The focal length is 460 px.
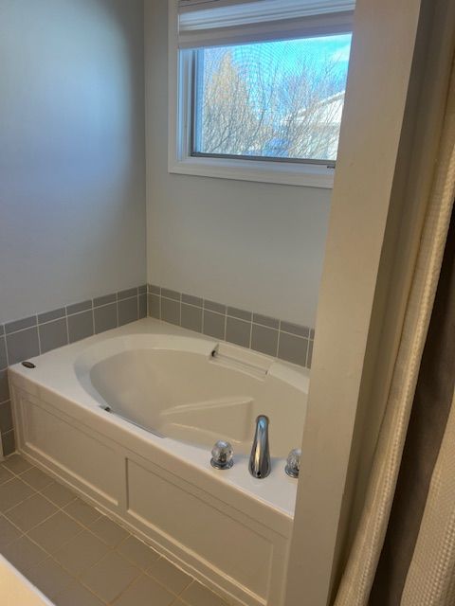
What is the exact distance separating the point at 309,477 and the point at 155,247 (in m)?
1.89

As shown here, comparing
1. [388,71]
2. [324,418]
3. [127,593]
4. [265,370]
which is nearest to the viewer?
[388,71]

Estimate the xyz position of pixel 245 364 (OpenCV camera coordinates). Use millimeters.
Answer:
(97, 322, 2400)

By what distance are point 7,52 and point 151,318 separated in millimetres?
1543

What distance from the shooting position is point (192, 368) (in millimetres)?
2512

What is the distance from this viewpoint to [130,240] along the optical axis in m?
2.62

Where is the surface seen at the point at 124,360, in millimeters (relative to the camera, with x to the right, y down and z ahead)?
(-563, 314, 2498)

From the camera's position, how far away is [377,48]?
74 centimetres

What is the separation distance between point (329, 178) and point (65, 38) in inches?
52.3

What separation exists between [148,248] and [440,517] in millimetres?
2229

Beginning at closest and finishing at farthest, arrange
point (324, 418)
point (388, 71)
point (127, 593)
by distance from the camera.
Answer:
point (388, 71) < point (324, 418) < point (127, 593)

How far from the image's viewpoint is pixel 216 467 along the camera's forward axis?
5.18 ft

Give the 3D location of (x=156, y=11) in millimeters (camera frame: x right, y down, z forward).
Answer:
(-355, -1465, 2293)

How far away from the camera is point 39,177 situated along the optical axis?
2.08 m

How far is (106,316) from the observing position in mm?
2578

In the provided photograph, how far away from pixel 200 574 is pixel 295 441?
2.30ft

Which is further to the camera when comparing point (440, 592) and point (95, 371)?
point (95, 371)

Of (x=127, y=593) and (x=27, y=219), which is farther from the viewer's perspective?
(x=27, y=219)

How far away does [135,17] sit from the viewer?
2.30 meters

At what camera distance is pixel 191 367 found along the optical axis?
251 cm

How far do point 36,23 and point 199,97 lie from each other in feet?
2.67

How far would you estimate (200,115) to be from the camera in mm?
2426
